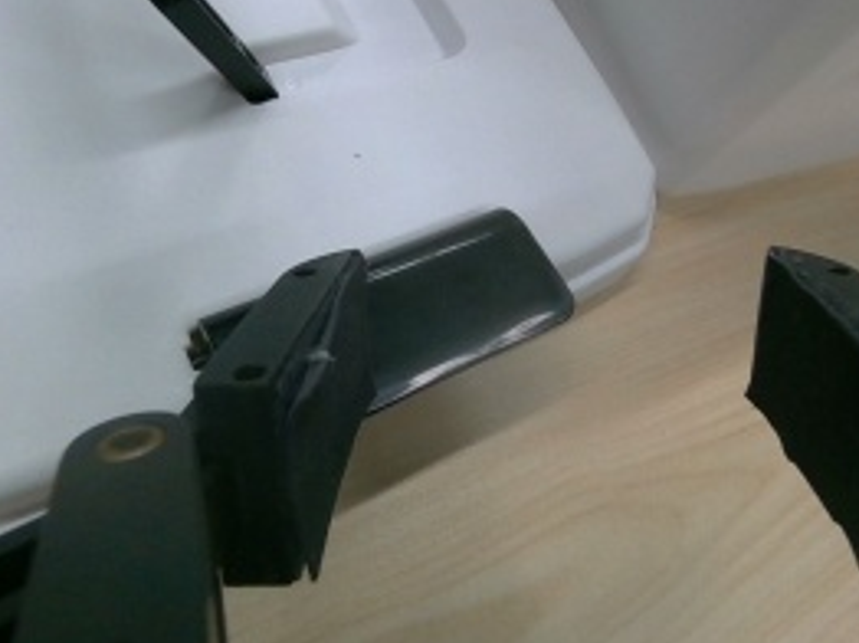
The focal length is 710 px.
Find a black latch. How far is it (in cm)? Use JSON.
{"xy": [457, 303], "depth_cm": 14.0}
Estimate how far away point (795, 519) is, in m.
0.19
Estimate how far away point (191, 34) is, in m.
0.14
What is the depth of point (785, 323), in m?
0.09
